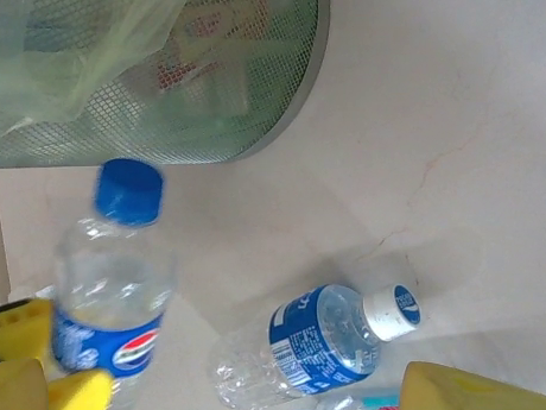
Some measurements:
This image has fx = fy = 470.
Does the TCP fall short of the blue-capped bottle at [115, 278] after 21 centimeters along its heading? no
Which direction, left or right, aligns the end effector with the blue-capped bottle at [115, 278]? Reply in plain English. Left for the blue-capped bottle at [115, 278].
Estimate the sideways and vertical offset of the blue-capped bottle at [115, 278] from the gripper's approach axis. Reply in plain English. You'd move 4.9 centimeters to the left and 5.0 centimeters down.
